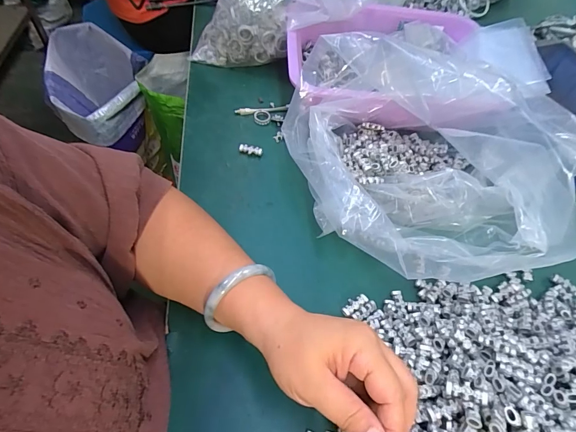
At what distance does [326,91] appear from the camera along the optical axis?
1.367 feet

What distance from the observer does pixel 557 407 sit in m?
0.270

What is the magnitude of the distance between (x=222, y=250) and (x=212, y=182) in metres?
0.157

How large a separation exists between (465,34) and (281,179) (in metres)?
0.382

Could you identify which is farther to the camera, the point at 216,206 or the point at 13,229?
the point at 216,206

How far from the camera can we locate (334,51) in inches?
14.72

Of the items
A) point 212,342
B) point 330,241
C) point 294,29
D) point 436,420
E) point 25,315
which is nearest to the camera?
point 25,315

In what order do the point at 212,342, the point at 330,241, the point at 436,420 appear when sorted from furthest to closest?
the point at 330,241 → the point at 212,342 → the point at 436,420

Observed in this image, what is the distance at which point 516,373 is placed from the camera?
0.292 metres

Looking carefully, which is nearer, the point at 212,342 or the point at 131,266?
the point at 131,266

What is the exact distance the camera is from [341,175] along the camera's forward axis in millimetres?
373

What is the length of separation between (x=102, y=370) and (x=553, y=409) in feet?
1.074

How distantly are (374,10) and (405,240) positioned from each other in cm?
37.4

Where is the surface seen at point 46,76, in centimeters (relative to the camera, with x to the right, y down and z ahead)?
(-47.8, -27.6, 69.3)

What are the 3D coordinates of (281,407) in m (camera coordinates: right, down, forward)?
(-0.006, 0.170, 0.312)

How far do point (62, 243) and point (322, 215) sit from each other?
0.792ft

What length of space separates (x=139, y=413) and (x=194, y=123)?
0.350m

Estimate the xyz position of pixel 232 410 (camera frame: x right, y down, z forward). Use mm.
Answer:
(-49, 172, 311)

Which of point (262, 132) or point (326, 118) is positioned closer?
point (326, 118)

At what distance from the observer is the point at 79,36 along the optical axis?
81.7 cm

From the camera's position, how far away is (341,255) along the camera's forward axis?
1.320 feet

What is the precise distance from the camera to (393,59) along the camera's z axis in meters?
0.368

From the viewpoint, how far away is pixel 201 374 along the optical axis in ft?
1.057
